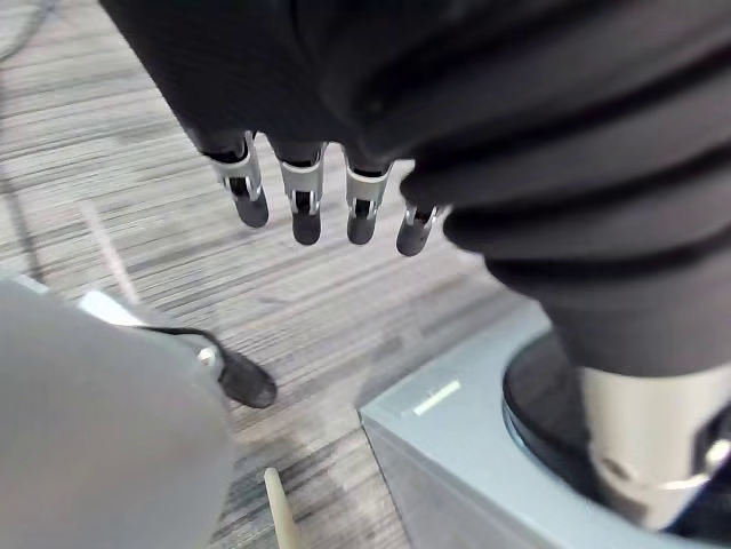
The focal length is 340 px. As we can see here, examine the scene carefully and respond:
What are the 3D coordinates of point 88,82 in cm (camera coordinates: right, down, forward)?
(-44.2, -31.1, 52.9)

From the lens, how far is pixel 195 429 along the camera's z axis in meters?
0.167

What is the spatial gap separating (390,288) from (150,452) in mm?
589

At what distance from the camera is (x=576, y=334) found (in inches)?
3.52

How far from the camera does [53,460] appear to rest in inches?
4.65

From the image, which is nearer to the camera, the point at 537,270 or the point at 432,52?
the point at 432,52

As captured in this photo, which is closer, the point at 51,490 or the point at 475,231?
the point at 475,231

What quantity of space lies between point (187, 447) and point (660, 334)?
0.185m

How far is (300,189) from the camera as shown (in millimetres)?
176

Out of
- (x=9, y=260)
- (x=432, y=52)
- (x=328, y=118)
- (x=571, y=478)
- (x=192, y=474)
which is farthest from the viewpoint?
(x=9, y=260)

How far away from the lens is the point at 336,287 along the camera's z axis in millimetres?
672

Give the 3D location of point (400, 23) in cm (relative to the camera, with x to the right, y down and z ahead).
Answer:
(0.3, -3.2, 4.3)

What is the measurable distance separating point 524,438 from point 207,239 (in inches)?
21.54

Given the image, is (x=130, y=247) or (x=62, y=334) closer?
(x=62, y=334)

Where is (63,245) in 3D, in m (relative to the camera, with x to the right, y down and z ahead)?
(-0.460, -0.058, 0.509)

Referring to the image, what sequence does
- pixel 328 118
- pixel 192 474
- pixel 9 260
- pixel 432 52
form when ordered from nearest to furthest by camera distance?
pixel 432 52 < pixel 328 118 < pixel 192 474 < pixel 9 260

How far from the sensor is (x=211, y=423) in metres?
0.176

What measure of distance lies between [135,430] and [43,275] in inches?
20.69

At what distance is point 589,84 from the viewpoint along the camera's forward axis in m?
0.038

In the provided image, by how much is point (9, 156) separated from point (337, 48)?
696 mm

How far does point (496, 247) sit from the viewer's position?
0.067 m

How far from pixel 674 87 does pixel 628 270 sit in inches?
1.56

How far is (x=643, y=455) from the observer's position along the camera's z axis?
0.419ft
